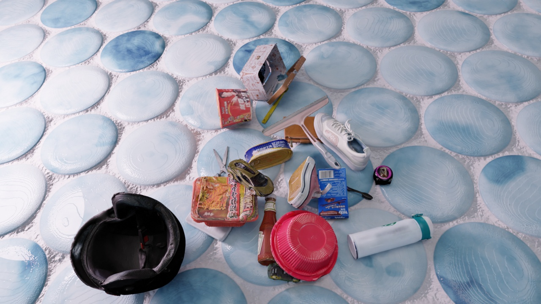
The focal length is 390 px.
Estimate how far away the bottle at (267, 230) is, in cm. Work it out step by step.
Edge pixels: (269, 195), (265, 265)
Actual span parallel to the image plane ≈ 19.8 cm
Span in the image = sqrt((269 - 265)^2 + (265 - 195)^2) = 70 px
Distance from the camera = focal length * actual span / span in the image = 390 * 19.8 / 70 = 110.3 cm
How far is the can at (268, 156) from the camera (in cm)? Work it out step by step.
Edge pixels: (246, 161), (290, 147)
Actual span parallel to the image plane ≈ 14.4 cm
Span in the image = sqrt((290 - 246)^2 + (161 - 147)^2) = 46 px
Distance from the camera = focal length * actual span / span in the image = 390 * 14.4 / 46 = 122.1 cm
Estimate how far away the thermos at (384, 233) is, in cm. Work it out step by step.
Edge pixels: (349, 247), (432, 223)
Actual span parallel to the image plane ≈ 23.2 cm
Span in the image = sqrt((432 - 349)^2 + (247 - 223)^2) = 86 px
Distance from the camera = focal length * actual span / span in the image = 390 * 23.2 / 86 = 105.2 cm
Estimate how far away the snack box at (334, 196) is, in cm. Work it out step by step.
Edge pixels: (331, 168), (333, 218)
Actual span parallel to the image plane ≈ 14.8 cm
Span in the image = sqrt((333 - 331)^2 + (218 - 168)^2) = 50 px
Distance from the camera = focal length * actual span / span in the image = 390 * 14.8 / 50 = 115.4 cm
